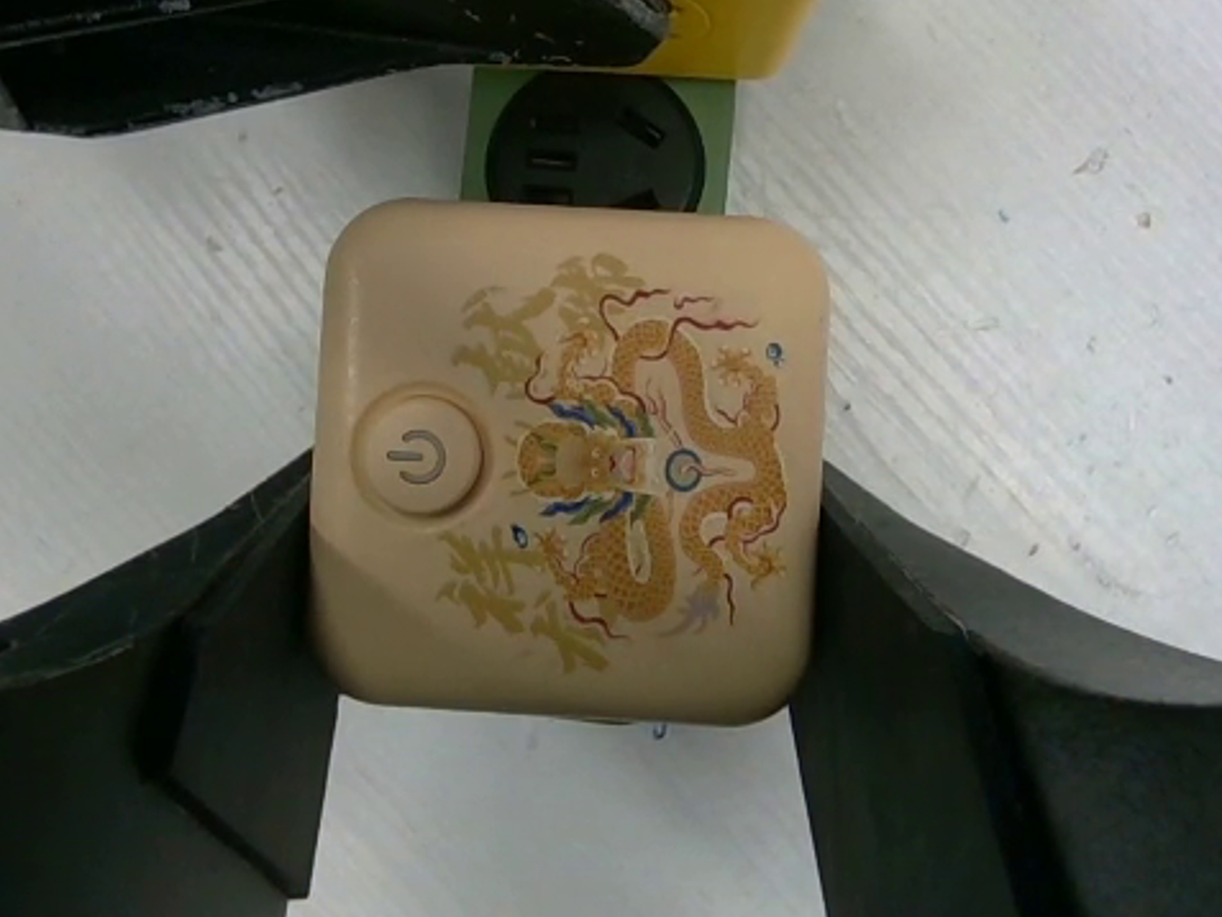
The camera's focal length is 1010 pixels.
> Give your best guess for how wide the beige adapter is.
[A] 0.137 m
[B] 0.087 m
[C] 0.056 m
C
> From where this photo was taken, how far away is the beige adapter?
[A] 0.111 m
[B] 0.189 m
A
